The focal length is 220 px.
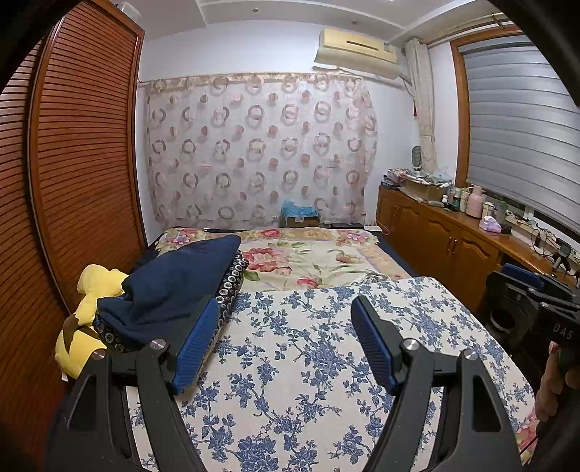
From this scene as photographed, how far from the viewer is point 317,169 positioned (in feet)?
6.565

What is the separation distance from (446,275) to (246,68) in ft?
7.757

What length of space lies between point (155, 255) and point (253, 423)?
1103 millimetres

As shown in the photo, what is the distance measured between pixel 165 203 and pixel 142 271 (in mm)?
1975

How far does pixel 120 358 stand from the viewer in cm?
6.2

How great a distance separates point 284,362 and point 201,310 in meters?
0.254

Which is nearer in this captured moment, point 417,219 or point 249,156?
point 417,219

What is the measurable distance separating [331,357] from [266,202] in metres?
1.874

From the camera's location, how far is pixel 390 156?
2.003m

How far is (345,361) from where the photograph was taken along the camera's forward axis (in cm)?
29.9

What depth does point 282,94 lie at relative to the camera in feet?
5.546

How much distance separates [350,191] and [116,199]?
6.370 feet

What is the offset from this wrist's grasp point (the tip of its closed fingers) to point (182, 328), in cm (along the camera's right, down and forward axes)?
(-4.3, 0.1, -4.7)

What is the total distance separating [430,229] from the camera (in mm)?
1422

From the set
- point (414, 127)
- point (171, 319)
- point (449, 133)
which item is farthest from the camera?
point (414, 127)

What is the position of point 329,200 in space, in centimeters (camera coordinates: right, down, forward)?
(43.9, -41.7, 210.6)

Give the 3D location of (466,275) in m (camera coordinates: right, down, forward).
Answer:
(1.161, 0.199, 1.065)

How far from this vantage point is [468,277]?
1044 mm

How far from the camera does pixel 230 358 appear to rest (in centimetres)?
30.4

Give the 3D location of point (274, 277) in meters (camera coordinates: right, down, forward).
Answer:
(-0.042, 0.150, 1.001)

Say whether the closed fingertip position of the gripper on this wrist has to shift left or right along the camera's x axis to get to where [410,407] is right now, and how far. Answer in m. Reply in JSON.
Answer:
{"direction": "right", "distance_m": 0.037}

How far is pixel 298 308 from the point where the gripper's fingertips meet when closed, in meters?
0.300

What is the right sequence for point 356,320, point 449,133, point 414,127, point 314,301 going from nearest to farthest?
point 356,320 < point 314,301 < point 449,133 < point 414,127

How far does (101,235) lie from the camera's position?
0.736m

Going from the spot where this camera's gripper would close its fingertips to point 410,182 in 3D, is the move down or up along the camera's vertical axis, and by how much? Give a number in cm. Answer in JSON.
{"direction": "up", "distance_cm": 55.5}

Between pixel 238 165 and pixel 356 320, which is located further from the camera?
pixel 238 165

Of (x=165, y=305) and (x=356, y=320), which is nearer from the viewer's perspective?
(x=356, y=320)
